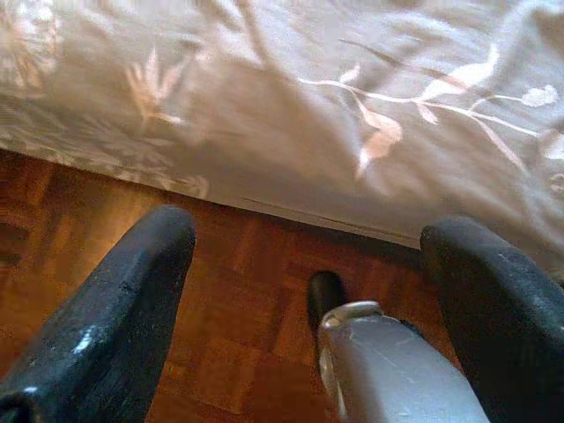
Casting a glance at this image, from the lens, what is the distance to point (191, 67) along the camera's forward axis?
0.276 m

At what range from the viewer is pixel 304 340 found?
2.243 ft

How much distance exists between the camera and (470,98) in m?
0.262

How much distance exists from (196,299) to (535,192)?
585mm

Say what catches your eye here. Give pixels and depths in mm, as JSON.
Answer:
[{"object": "wooden floor", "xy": [220, 290], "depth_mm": 690}]

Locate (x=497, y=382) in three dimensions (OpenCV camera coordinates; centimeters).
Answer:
(4.3, 3.5, 7.1)

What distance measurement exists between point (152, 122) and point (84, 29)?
0.284 ft

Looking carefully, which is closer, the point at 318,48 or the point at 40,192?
the point at 318,48

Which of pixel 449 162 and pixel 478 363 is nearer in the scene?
pixel 478 363

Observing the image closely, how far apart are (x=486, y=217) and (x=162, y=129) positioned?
0.272 meters

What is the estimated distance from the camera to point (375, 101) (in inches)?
10.52

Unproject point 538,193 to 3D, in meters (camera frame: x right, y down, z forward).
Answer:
(0.193, -0.013, 0.268)

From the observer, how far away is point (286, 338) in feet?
2.246

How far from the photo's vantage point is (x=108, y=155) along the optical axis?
1.311 feet

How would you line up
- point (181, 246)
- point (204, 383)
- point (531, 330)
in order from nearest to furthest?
point (531, 330), point (181, 246), point (204, 383)

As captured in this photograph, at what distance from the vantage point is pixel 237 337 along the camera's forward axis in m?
0.686

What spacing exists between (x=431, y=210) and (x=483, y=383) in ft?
0.757

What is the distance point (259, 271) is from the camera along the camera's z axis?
691mm
